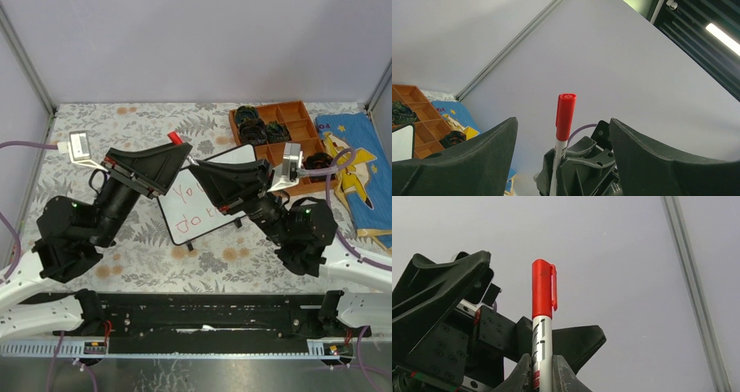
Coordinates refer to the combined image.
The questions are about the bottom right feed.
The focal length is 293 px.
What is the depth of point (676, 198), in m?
0.795
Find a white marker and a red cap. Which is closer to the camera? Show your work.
White marker: pixel (541, 349), depth ≈ 13.9 cm
Red cap: pixel (543, 288), depth ≈ 16.0 cm
Compare the depths: 13.9 < 16.0
Answer: white marker
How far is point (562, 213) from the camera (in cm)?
73.8
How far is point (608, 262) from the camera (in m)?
0.778
